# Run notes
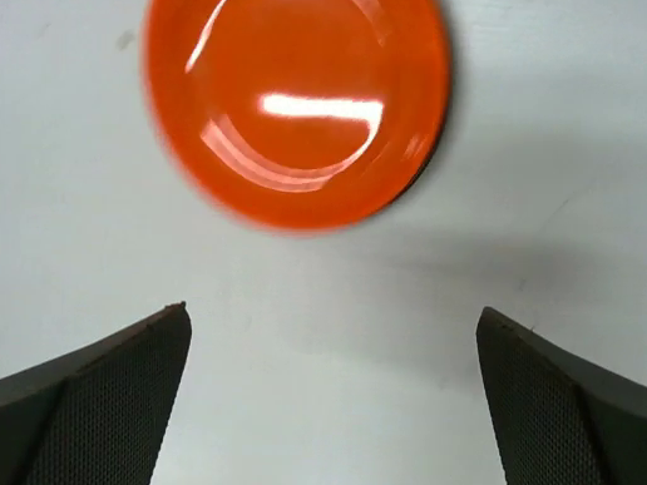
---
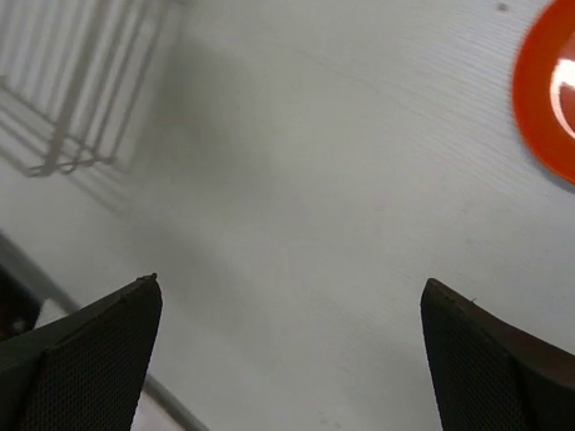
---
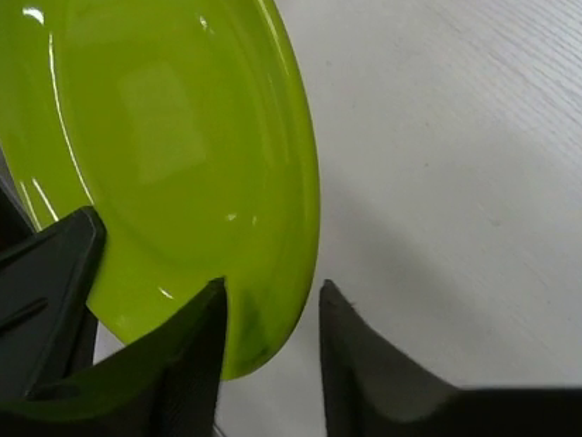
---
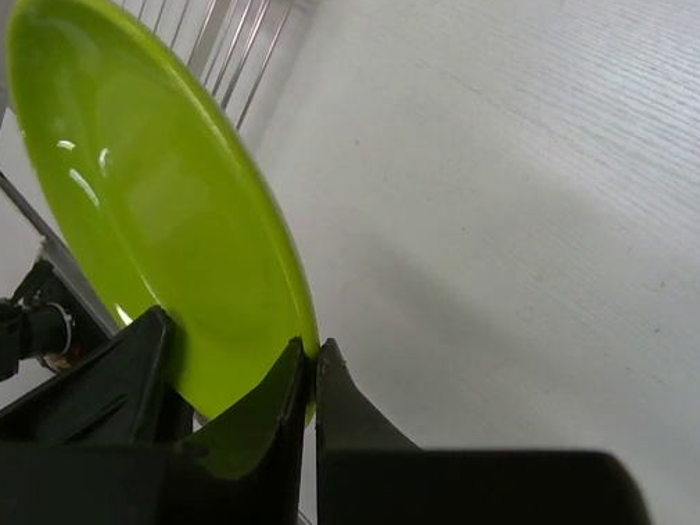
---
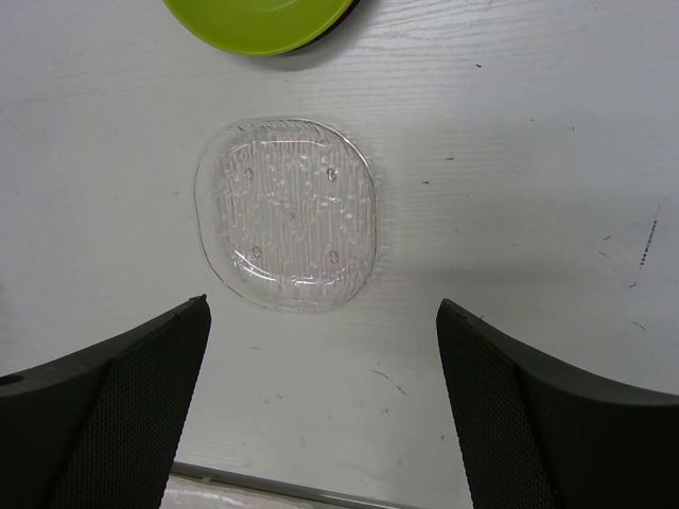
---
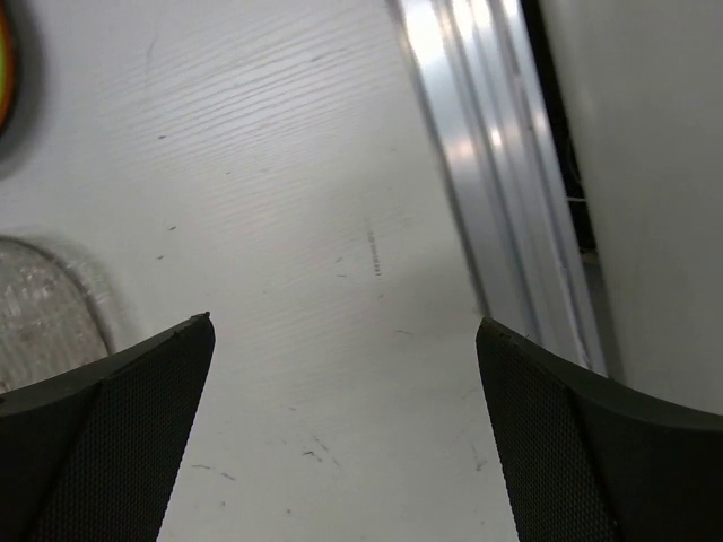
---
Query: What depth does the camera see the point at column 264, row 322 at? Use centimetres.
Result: 30.4 cm.
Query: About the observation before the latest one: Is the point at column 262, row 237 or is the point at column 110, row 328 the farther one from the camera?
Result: The point at column 110, row 328.
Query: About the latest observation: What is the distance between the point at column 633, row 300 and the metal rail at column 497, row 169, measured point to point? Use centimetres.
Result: 12.2 cm.
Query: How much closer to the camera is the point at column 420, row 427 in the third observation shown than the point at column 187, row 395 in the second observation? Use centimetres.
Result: 48.8 cm.
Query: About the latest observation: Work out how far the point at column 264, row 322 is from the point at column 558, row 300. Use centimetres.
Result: 19.8 cm.
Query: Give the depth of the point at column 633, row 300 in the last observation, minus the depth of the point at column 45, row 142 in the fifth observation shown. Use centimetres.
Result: -8.4 cm.
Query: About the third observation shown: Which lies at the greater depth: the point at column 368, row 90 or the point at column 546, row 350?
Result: The point at column 368, row 90.
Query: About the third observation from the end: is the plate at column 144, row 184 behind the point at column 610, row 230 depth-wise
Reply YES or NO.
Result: NO.
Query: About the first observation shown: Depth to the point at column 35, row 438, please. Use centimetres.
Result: 7.8 cm.
